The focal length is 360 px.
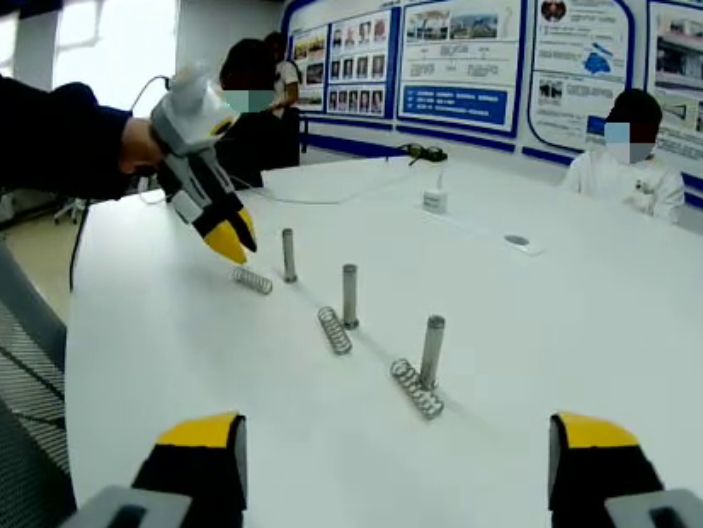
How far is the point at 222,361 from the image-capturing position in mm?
268

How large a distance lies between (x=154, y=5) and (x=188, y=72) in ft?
15.257

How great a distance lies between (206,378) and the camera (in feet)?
0.815

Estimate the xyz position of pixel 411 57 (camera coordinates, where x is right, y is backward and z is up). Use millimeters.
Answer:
(445, -2571, 1701)

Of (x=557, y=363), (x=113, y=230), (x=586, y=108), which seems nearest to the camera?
(x=557, y=363)

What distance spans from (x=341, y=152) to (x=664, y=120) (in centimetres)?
302.0

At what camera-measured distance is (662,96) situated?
1.210 m

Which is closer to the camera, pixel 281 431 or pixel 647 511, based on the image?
pixel 647 511

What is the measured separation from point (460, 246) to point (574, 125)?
74.30 inches

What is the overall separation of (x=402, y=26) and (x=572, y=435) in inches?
126.88

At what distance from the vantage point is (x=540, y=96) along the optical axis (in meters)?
1.849

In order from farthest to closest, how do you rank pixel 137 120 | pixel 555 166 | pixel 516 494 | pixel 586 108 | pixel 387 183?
pixel 555 166
pixel 586 108
pixel 387 183
pixel 137 120
pixel 516 494

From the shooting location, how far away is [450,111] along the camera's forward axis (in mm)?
2450

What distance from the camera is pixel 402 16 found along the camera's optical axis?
2.499 m

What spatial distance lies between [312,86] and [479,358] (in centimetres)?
417.1

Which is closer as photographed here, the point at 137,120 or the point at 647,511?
the point at 647,511

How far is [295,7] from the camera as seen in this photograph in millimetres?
3760

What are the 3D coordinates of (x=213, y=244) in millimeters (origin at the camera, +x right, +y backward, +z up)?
(-135, -333, 18)

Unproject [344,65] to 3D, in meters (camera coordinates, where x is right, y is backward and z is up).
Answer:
(-0.121, -3.251, 2.002)

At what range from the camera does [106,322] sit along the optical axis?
0.300m

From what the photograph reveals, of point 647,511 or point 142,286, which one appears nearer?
point 647,511

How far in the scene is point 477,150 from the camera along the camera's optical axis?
237.4 centimetres

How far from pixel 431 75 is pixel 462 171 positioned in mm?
1873
